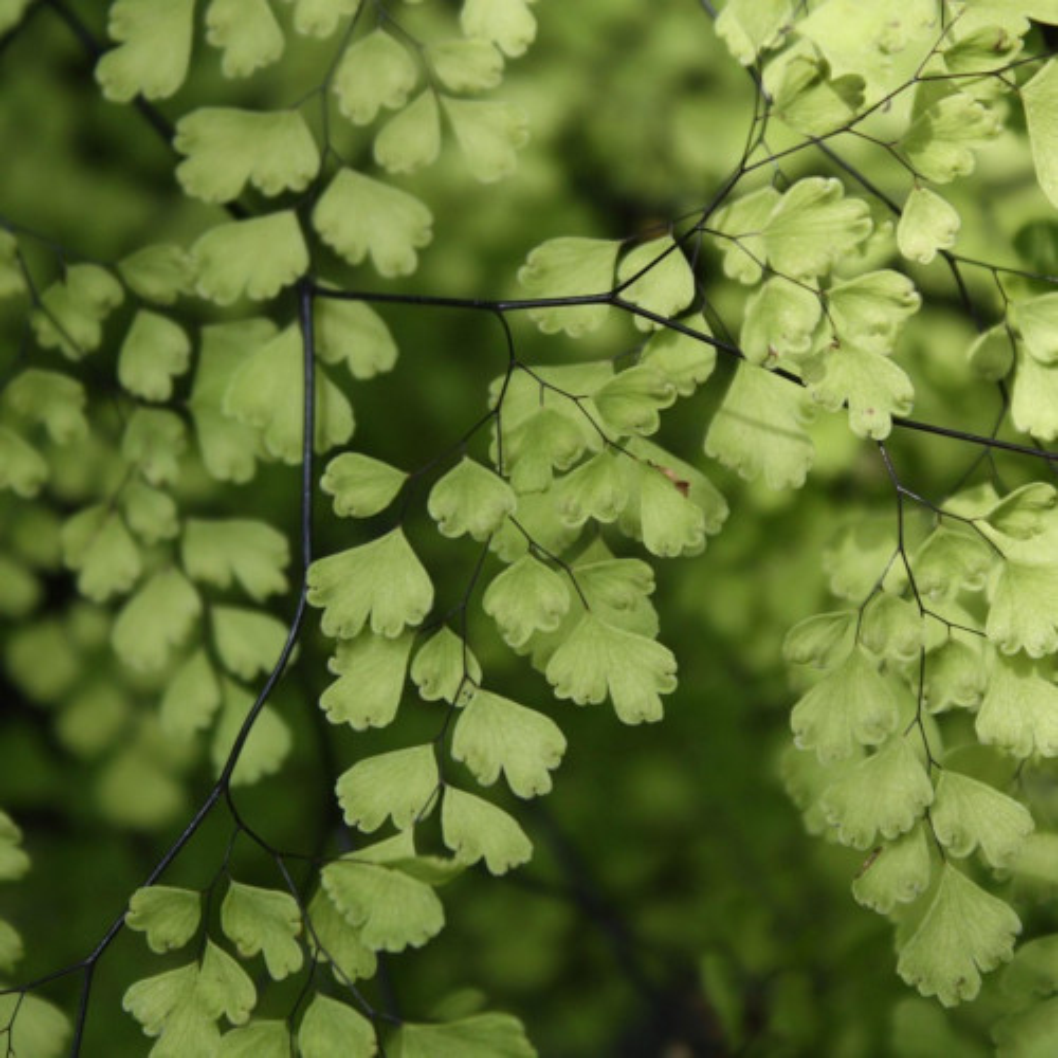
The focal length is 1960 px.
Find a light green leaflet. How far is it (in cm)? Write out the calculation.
Location: (244, 153)
Edges: (176, 149), (318, 151)
Apparent size = sqrt((318 - 176)^2 + (151 - 149)^2) = 142 px
Actual size: about 1.5 cm
Distance from the camera = focal length * actual size / apparent size = 1960 * 1.5 / 142 = 20.7 cm
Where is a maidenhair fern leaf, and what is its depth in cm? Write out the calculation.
Location: (210, 398)
Edges: (221, 479), (229, 324)
Apparent size = sqrt((229 - 221)^2 + (479 - 324)^2) = 155 px
Actual size: about 1.9 cm
Distance from the camera = focal length * actual size / apparent size = 1960 * 1.9 / 155 = 24.0 cm
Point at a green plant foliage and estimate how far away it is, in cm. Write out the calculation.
Location: (263, 925)
Edges: (229, 885), (297, 970)
Apparent size = sqrt((297 - 229)^2 + (970 - 885)^2) = 109 px
Actual size: about 1.0 cm
Distance from the camera = focal length * actual size / apparent size = 1960 * 1.0 / 109 = 18.0 cm
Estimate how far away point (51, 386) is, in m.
0.236
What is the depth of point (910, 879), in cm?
19.2
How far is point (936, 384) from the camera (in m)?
0.277
